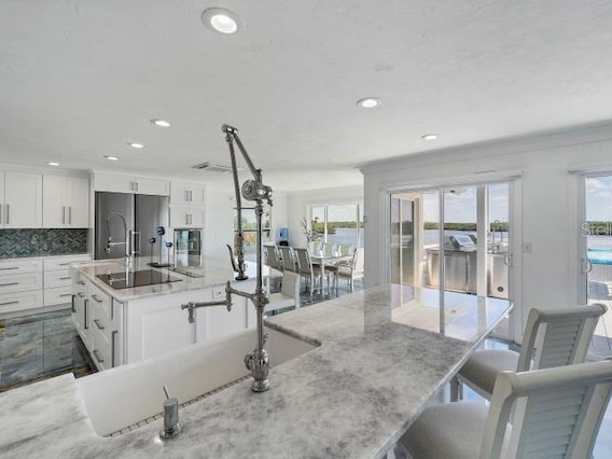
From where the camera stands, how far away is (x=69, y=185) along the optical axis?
4.97 meters

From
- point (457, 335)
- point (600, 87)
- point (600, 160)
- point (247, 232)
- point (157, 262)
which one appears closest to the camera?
point (457, 335)

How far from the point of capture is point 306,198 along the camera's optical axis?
27.2 feet

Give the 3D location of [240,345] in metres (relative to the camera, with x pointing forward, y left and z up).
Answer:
(1.36, 0.29, -0.53)

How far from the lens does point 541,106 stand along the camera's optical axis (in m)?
2.18

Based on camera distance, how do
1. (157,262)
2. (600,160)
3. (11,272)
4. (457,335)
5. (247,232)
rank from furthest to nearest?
(247,232) > (11,272) > (157,262) > (600,160) > (457,335)

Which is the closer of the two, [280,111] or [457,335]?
[457,335]

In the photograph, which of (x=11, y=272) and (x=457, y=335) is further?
(x=11, y=272)

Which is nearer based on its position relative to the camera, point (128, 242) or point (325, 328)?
point (325, 328)

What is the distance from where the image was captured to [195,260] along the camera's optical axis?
151 inches

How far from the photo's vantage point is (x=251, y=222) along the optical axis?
804cm

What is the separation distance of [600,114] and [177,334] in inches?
154

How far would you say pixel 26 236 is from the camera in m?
4.90

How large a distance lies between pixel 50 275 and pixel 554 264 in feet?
22.0

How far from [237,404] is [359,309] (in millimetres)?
961

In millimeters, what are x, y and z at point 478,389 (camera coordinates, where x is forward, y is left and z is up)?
(1434, -880, -812)

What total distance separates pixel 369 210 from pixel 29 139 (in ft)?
13.5

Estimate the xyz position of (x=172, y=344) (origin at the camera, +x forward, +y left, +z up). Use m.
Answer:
(2.31, 1.02, -0.89)

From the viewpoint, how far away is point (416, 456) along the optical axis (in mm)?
964

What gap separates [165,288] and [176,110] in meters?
1.39

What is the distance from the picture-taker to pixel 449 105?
2.18 meters

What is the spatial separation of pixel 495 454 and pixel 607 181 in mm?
3362

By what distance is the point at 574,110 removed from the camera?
225 centimetres
